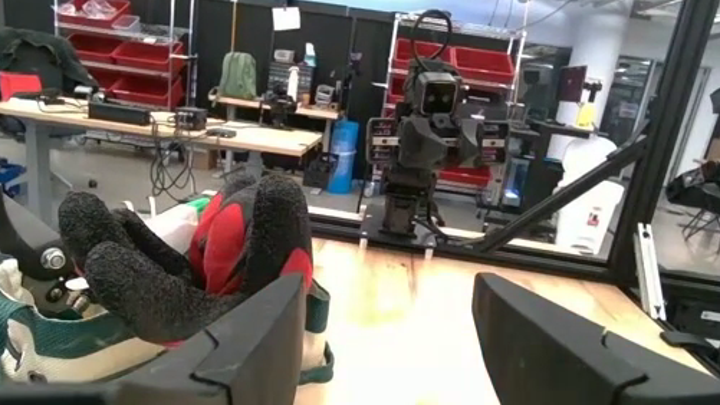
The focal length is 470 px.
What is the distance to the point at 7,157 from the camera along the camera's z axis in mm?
3515

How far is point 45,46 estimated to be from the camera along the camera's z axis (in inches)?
134.61

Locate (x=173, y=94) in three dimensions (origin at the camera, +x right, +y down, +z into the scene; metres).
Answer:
(-1.970, -1.140, 4.887)

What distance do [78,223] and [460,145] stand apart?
1.527 feet

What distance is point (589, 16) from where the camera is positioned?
459.3 cm

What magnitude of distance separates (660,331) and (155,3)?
512.0 cm

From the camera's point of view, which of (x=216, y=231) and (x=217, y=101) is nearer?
(x=216, y=231)

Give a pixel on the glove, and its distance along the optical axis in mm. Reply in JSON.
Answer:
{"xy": [196, 249], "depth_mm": 272}

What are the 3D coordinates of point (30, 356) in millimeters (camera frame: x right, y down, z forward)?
(-148, 69, 202)

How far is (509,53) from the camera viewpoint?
4576 mm

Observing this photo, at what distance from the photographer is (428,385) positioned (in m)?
0.424

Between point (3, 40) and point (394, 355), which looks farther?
point (3, 40)

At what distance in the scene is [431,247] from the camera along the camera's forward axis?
75.6 centimetres

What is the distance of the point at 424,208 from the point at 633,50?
4.670m

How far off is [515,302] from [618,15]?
530.8 centimetres

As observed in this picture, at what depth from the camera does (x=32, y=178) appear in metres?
2.908

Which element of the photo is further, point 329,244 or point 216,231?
point 329,244

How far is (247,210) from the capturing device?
240mm
